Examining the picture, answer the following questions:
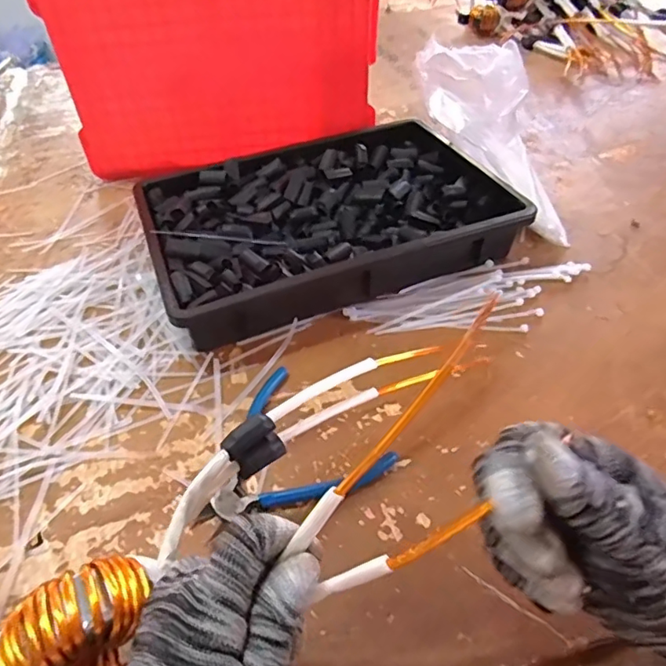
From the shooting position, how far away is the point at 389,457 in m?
0.411

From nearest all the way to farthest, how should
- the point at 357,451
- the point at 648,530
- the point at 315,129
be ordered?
1. the point at 648,530
2. the point at 357,451
3. the point at 315,129

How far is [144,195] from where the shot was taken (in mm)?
572

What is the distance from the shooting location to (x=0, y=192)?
68.6 cm

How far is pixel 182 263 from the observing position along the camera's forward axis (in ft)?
1.607

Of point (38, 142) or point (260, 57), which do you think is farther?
point (38, 142)

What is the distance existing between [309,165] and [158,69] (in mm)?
216

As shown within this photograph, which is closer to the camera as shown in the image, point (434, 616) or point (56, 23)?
point (434, 616)

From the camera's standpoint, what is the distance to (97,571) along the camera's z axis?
27.5cm

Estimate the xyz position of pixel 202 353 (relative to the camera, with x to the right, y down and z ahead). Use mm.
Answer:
(-121, 18, 486)

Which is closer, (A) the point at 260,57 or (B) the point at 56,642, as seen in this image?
(B) the point at 56,642

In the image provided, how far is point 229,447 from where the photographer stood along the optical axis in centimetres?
32.0

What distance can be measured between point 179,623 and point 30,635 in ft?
0.282

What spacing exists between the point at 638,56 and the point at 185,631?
107.6 cm

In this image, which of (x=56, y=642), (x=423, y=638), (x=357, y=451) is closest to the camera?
(x=56, y=642)

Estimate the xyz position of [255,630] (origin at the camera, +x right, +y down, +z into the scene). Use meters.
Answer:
(-0.033, 0.124, 0.232)

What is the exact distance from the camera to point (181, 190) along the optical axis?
1.923 feet

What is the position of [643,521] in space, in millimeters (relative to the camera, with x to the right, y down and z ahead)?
(122, 74, 224)

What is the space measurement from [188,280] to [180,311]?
3.9 cm

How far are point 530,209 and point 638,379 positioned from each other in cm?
18.3

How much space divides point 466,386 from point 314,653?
0.230 metres

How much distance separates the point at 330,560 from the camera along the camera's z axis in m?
0.365

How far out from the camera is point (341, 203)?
600 millimetres
